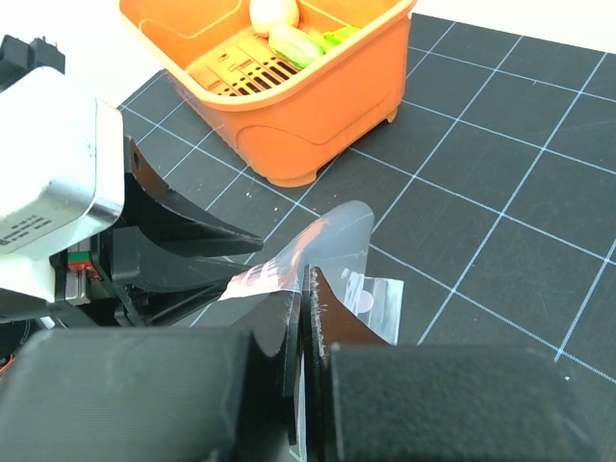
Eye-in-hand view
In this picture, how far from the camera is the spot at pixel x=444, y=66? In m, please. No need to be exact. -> ~0.55 meters
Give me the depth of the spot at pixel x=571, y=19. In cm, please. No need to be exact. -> ~52 centimeters
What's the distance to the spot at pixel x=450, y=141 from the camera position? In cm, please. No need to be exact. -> ~48 centimeters
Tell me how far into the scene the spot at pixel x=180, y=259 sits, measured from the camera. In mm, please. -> ~184 millimeters
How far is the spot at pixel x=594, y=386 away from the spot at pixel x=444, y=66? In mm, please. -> ~442 millimeters
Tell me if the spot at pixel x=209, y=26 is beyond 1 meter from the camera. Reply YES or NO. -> NO
